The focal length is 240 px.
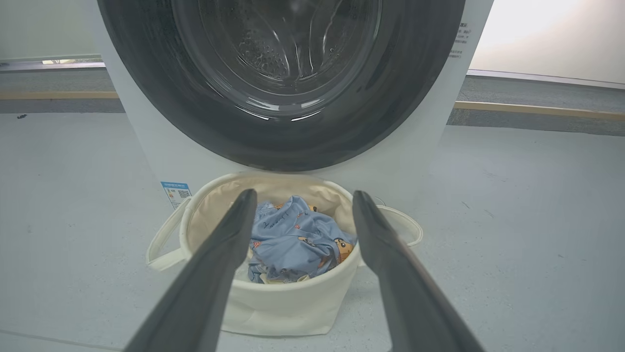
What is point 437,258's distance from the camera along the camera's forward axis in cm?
58.1

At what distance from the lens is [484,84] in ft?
3.942

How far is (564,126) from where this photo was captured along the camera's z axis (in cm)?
107.6

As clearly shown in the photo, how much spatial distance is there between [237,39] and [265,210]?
0.997 ft

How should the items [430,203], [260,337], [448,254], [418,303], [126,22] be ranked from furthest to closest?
[430,203] → [448,254] → [260,337] → [126,22] → [418,303]

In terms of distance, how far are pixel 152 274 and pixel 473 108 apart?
1.302m

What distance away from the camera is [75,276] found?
1.692ft

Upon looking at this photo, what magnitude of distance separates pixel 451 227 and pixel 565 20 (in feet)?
4.229

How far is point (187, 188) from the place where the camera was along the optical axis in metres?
0.558

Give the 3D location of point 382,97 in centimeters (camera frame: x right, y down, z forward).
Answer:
(10.5, -11.8, 36.2)

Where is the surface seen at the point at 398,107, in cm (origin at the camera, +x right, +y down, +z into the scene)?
(12.9, -10.3, 36.1)

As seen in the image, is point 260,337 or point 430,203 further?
point 430,203

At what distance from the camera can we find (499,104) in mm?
1038

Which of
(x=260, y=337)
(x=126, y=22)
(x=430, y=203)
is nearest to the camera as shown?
(x=126, y=22)

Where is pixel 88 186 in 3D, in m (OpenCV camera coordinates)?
(-0.721, 0.033, 0.749)

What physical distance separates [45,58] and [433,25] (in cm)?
192.8

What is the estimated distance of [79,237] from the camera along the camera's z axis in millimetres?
598

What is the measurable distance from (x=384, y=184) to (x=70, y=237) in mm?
794

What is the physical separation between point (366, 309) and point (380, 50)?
0.469 meters

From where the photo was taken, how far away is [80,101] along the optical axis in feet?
3.655

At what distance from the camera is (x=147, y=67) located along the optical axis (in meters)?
0.358

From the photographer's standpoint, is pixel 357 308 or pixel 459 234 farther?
pixel 459 234
